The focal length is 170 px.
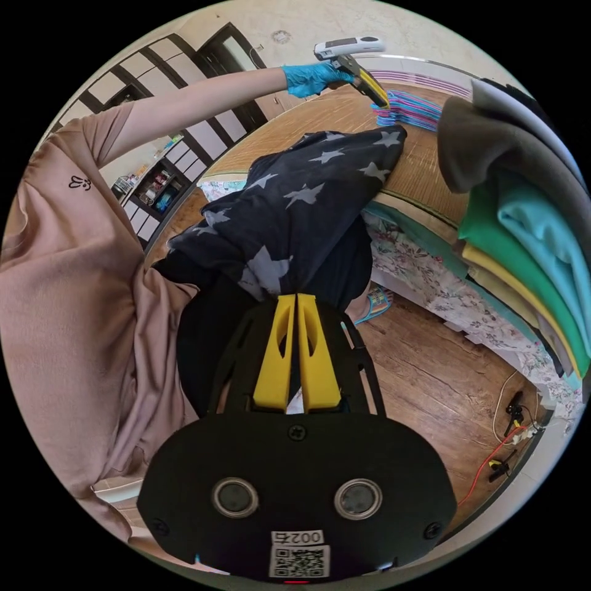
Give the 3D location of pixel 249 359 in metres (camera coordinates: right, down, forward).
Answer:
(-0.021, 0.027, 0.073)

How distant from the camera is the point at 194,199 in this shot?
2025mm

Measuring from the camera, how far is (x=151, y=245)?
6.990ft

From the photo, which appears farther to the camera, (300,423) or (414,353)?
(414,353)

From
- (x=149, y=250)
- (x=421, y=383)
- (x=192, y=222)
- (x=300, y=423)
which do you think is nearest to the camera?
(x=300, y=423)

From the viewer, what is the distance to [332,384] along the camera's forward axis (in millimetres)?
64

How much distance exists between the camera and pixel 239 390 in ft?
0.198

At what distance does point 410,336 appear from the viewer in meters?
0.634

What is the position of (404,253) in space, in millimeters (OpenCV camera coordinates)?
(251, -106, 349)

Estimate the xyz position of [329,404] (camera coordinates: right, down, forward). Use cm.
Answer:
(1.2, 4.0, 5.8)

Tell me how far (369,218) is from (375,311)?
0.450 m

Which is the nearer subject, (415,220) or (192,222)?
(415,220)

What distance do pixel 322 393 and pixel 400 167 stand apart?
0.459m

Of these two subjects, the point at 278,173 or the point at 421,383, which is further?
the point at 421,383

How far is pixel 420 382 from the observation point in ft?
1.843

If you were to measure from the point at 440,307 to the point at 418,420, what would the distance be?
20.07 inches

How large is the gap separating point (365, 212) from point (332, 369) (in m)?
0.348

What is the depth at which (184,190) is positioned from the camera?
6.974ft

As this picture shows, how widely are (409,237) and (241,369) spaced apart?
0.366m

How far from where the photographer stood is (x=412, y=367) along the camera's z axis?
59.6 cm

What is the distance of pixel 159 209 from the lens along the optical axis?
6.700ft

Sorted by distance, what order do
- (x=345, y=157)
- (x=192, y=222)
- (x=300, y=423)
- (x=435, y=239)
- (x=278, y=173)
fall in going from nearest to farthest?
1. (x=300, y=423)
2. (x=435, y=239)
3. (x=345, y=157)
4. (x=278, y=173)
5. (x=192, y=222)

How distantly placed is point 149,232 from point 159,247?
43.3cm
